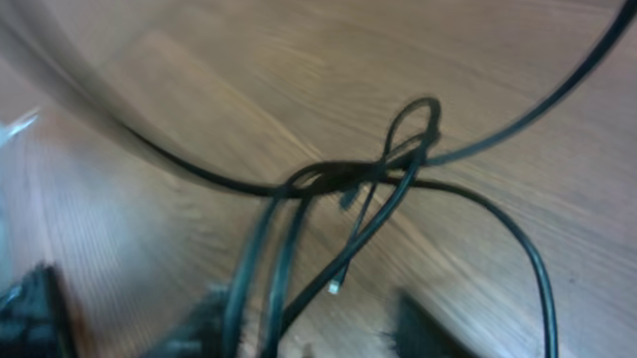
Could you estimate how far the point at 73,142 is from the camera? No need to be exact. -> Roughly 62 centimetres.
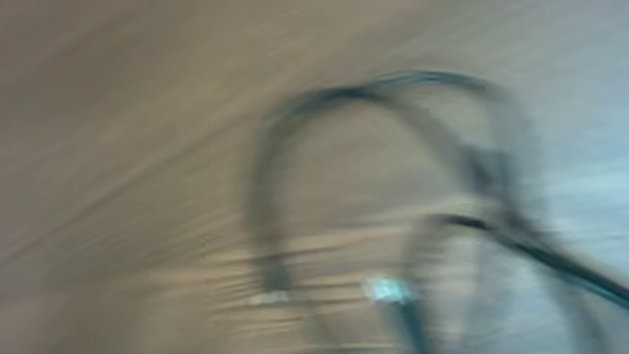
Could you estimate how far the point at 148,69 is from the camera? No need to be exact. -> Roughly 45 centimetres.
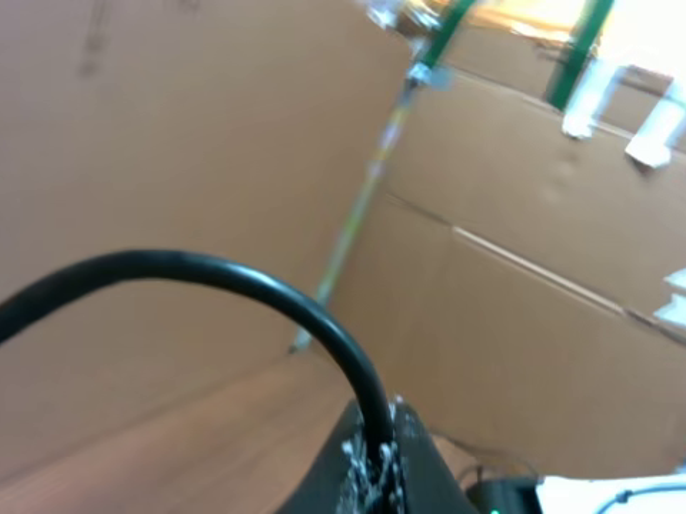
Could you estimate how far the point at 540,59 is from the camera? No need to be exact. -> Roughly 90 centimetres.
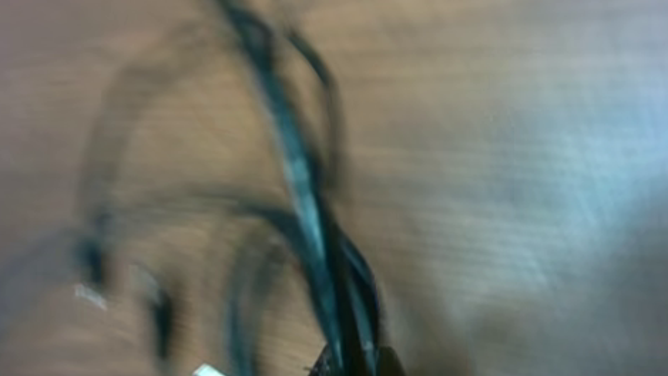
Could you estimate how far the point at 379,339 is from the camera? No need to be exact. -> Roughly 16 centimetres.
